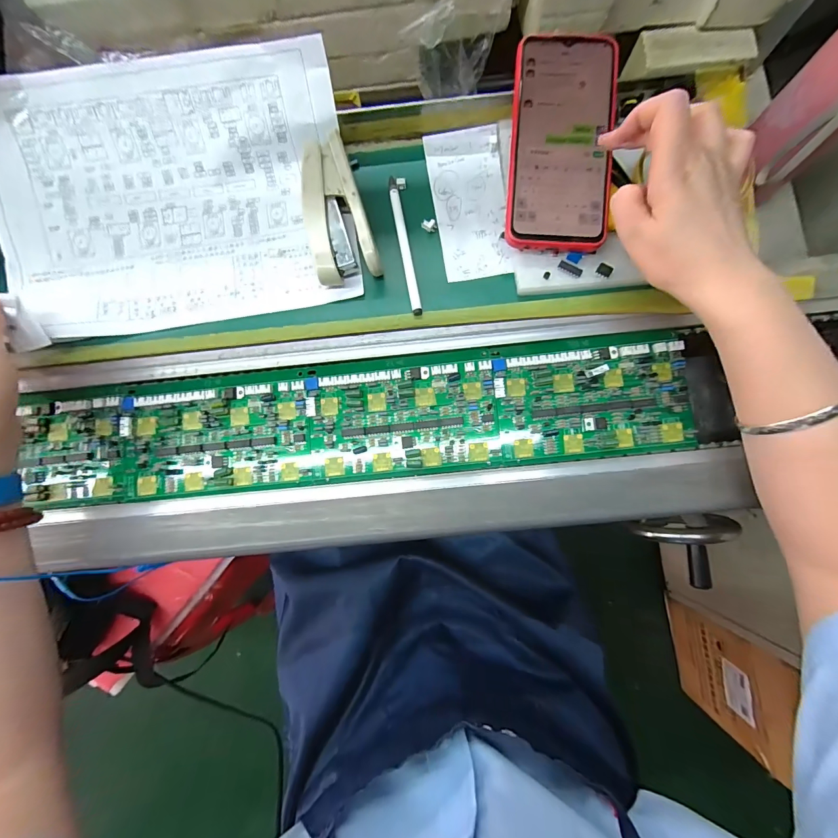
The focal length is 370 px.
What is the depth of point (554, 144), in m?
0.285
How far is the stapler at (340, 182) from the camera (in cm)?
30.5
